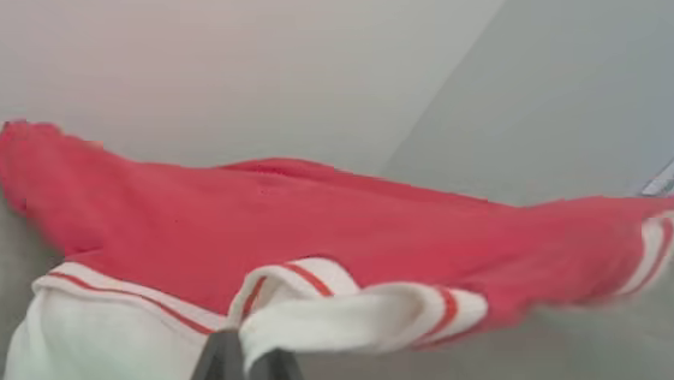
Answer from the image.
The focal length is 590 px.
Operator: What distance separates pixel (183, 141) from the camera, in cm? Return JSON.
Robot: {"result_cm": 53.1}
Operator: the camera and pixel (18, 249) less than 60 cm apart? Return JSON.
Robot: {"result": true}
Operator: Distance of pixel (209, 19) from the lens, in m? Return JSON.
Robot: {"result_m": 0.474}
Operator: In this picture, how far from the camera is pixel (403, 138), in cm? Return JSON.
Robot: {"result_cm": 69.0}
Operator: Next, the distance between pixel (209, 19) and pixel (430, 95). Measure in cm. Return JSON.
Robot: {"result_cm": 28.0}
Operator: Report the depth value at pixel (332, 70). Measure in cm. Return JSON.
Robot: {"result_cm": 57.3}
